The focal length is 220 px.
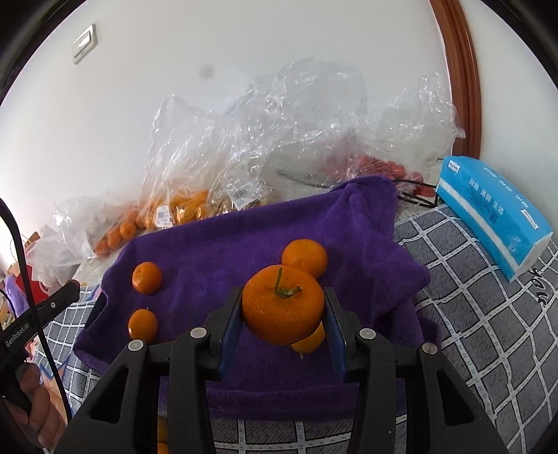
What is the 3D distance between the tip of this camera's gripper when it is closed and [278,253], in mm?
101

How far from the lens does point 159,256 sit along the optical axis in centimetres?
26.7

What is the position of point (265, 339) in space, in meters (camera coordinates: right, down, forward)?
(-0.009, 0.049, 0.096)

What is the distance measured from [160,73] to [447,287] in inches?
20.69

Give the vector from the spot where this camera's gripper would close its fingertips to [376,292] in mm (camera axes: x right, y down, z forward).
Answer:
(67, 3, 13)

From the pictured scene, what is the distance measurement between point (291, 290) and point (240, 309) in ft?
0.09

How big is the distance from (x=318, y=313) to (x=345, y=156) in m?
0.21

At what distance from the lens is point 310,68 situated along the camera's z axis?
0.14 meters

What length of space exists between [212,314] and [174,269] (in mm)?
195

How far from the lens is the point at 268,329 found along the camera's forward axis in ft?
0.30

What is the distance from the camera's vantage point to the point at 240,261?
0.23 meters

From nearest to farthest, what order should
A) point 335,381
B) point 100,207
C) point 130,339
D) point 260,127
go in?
point 335,381
point 130,339
point 260,127
point 100,207

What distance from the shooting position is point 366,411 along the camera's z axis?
4.0 centimetres

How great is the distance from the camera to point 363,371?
0.06m

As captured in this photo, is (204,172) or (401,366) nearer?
(401,366)

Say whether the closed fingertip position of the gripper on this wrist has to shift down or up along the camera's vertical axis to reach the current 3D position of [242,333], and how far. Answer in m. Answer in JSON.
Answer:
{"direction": "down", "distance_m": 0.043}

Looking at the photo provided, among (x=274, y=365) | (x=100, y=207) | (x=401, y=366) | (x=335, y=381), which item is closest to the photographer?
(x=401, y=366)

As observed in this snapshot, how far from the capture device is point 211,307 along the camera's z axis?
0.629ft

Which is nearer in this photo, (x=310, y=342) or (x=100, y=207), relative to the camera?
(x=310, y=342)

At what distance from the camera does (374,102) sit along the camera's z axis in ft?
1.04

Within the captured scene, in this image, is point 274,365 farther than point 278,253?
No

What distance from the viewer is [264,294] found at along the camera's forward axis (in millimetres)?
98

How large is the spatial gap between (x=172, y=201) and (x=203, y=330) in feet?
1.01

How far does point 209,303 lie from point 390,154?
323 millimetres

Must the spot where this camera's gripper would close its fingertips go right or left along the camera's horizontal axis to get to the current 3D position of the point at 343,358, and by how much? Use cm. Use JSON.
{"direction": "right", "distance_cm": 2.1}

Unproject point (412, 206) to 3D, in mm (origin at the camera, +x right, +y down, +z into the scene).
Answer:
(160, -38, 231)

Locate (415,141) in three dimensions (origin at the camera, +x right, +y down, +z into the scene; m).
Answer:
(0.216, -0.156, 0.278)
